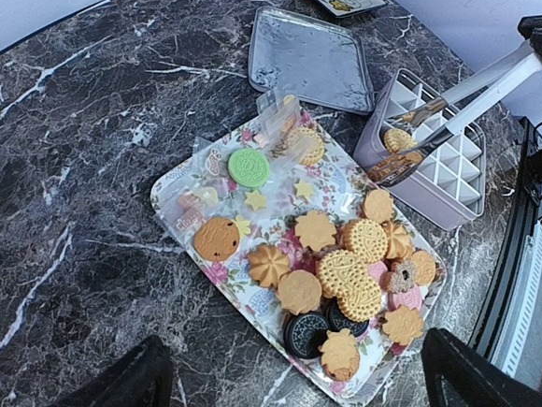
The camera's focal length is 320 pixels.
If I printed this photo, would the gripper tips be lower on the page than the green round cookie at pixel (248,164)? yes
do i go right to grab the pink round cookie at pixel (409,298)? yes
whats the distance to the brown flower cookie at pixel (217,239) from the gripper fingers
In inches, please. 8in
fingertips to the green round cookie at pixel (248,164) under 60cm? yes
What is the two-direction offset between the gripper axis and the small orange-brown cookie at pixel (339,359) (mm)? right 41mm, down 163mm
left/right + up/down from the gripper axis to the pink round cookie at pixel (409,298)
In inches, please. right 5in, down 6in
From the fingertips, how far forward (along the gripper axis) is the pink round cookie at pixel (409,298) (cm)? 18cm
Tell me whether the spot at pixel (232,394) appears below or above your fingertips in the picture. below
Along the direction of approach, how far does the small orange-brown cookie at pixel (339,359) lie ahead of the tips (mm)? 110mm
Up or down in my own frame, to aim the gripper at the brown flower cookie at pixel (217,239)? down
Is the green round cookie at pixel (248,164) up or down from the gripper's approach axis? down
